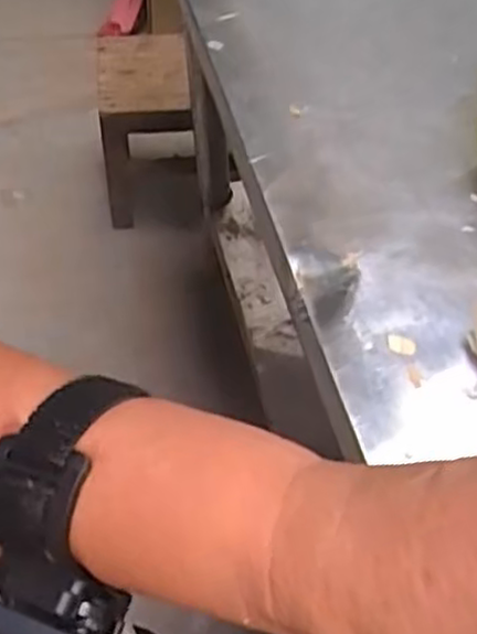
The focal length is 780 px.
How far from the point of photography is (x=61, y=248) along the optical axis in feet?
4.61

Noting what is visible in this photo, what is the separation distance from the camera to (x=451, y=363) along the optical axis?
29.7cm

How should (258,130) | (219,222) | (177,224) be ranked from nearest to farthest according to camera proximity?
1. (258,130)
2. (219,222)
3. (177,224)

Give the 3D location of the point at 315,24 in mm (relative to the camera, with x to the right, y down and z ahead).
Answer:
(43, -165, 423)

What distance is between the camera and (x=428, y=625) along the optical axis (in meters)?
0.20

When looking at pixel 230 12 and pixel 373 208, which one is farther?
pixel 230 12

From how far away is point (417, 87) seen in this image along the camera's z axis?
1.301ft

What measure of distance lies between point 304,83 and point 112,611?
25.8 centimetres

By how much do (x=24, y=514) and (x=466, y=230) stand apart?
211 mm

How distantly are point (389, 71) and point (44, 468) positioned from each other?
0.890 feet

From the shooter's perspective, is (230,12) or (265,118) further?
(230,12)

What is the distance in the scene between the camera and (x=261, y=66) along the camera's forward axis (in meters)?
0.41

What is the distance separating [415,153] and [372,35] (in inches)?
3.92

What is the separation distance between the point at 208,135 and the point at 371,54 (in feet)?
2.14

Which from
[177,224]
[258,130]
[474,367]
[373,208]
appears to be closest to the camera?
[474,367]

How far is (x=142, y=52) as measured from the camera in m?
1.24

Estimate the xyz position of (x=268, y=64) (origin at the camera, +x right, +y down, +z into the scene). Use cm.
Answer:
(1.6, -13.5, 40.4)

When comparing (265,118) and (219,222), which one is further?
(219,222)

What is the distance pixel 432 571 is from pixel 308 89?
0.26 meters

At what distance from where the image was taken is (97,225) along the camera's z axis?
139.8cm

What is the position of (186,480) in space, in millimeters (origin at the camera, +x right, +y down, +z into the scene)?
(-15, 49, 240)

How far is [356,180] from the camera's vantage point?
35.3 centimetres

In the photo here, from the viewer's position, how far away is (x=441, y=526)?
0.20 m
